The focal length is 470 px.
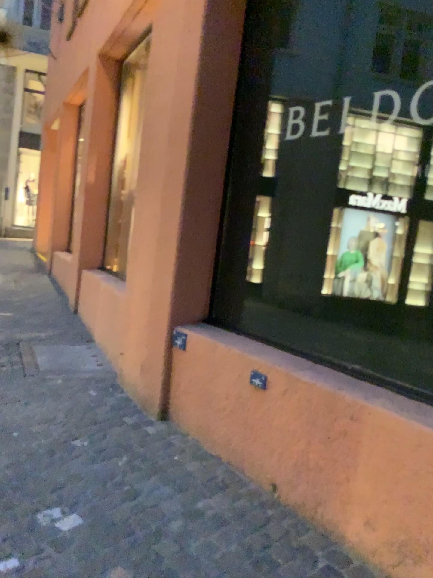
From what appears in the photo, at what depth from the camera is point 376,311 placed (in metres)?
2.26

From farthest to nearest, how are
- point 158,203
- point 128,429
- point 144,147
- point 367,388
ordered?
point 144,147
point 158,203
point 128,429
point 367,388

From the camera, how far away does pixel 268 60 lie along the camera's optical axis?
2910 mm

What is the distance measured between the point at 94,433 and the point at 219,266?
1.32 meters

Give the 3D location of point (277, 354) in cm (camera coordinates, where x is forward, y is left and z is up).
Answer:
(252, -33, -38)

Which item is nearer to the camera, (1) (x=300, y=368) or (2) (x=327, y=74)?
(1) (x=300, y=368)

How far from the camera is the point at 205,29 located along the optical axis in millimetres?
2943

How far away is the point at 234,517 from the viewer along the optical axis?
85.0 inches

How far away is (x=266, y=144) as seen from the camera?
290 cm

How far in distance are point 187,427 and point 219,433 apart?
312 mm

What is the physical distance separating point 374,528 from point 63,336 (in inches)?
149

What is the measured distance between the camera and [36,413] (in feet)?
10.1

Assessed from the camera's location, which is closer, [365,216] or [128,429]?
[365,216]

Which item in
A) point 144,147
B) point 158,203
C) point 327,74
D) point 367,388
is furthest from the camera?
point 144,147

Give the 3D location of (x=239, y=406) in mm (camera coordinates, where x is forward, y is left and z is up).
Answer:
(2578, -128, -676)

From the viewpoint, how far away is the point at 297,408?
2248 mm

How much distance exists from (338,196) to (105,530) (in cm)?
192

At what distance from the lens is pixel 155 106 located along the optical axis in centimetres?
342

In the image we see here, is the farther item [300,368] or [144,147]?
[144,147]

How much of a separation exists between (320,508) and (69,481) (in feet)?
4.00

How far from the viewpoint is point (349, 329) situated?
238cm

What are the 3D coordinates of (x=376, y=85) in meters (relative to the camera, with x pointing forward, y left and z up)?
(2.30, -0.79, 0.96)

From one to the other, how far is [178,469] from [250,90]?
7.65 feet
